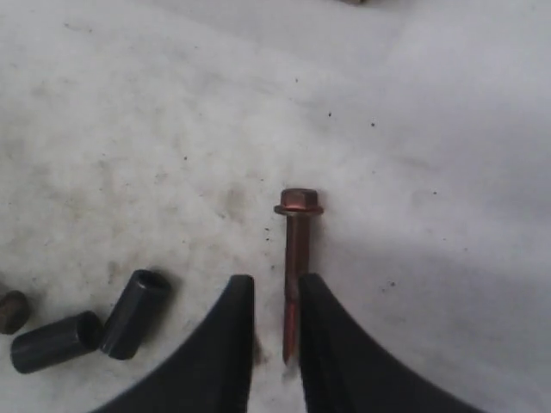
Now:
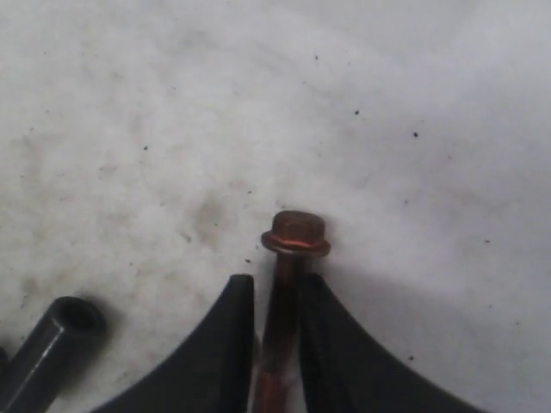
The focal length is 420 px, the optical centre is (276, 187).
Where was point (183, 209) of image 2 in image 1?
[216, 198]
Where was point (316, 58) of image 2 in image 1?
[296, 81]
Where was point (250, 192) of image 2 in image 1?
[262, 179]
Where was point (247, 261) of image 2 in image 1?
[266, 229]
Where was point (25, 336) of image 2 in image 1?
[113, 303]
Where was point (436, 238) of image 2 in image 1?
[397, 195]
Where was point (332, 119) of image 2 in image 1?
[313, 121]
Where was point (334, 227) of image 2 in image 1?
[325, 197]
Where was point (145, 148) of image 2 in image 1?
[185, 158]
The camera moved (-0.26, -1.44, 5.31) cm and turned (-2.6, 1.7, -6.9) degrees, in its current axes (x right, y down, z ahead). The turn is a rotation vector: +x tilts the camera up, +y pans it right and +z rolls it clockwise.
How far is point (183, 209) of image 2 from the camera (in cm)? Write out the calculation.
Same point in image 1: (216, 198)
Lens distortion: small
Without the rotation = (216, 198) rotated by (2.6, -1.7, 6.9) degrees = (203, 171)
Parallax in y = 171 - 209 = -38 px
Pixels from centre = 171 - 187 = -16 px
Depth = (focal length · move down - pixels from centre · move ahead) / parallax = (420 · (-1.44) - (-16) · 5.31) / (-38) = (-604.8 - (-84.96)) / (-38) = -519.84 / (-38) = 13.7 cm
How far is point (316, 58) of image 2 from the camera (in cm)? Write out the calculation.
Same point in image 1: (296, 81)
Lens distortion: small
Without the rotation = (296, 81) rotated by (2.6, -1.7, 6.9) degrees = (298, 63)
Parallax in x = 298 - 316 = -18 px
Pixels from centre = 298 - 276 = 22 px
Depth = (focal length · move right - pixels from centre · move ahead) / parallax = (420 · (-0.26) - 22 · 5.31) / (-18) = (-109.2 - 116.82) / (-18) = -226.02 / (-18) = 12.6 cm
